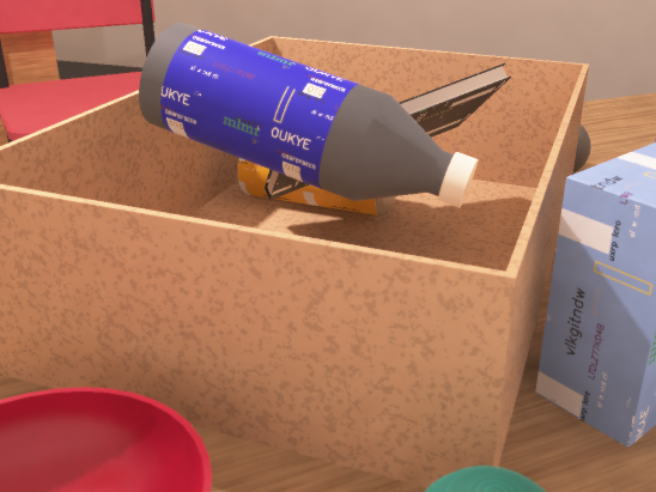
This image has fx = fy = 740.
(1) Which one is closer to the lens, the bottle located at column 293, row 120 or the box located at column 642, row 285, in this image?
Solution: the box
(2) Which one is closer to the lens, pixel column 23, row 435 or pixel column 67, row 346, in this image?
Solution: pixel column 23, row 435
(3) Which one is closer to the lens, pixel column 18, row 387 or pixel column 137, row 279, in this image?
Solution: pixel column 137, row 279
